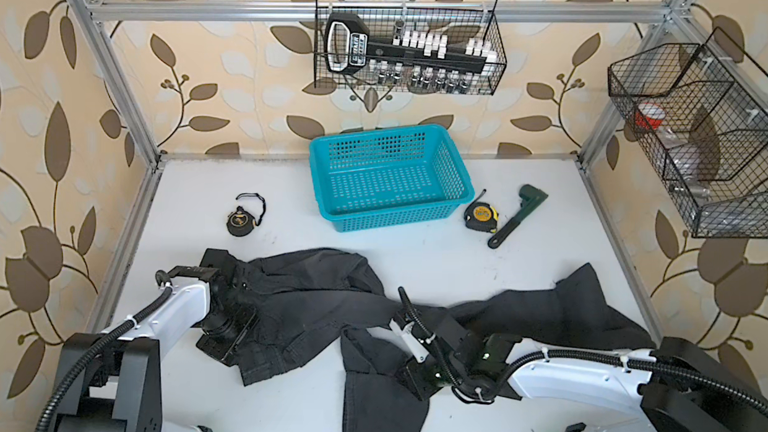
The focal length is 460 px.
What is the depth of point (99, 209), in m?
1.020
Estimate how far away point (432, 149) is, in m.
1.187
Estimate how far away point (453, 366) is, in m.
0.668
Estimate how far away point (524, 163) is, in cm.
124.1
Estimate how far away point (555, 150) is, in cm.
126.2
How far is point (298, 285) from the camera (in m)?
0.922
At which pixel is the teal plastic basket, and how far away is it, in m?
(390, 177), 1.192 m
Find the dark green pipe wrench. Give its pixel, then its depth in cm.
(531, 197), 112.5 cm
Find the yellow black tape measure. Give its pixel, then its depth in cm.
(481, 216), 107.5 cm
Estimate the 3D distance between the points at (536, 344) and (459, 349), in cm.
11.2
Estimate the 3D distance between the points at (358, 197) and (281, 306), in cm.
38.4
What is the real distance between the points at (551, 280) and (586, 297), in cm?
9.7
